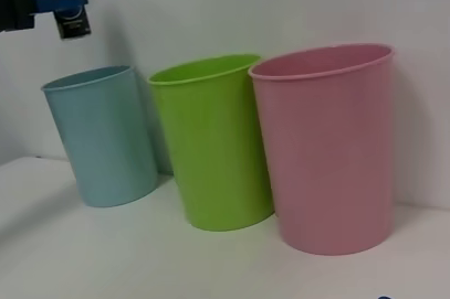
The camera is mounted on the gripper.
The pink bin at (327,130), length end to end? Use millimetres. Digits only.
249
What's the physical length of the light blue bin at (102,126)? Use millimetres. Digits only.
250
Which object, the lime green bin at (211,128) or the pink bin at (327,130), has more distance to the camera?
lime green bin
The pink bin at (327,130) — how wide is it in reality? Use millimetres. Digits only.
132
Tell me how wide the light blue bin at (102,126) is. Use millimetres. Digits only.
133
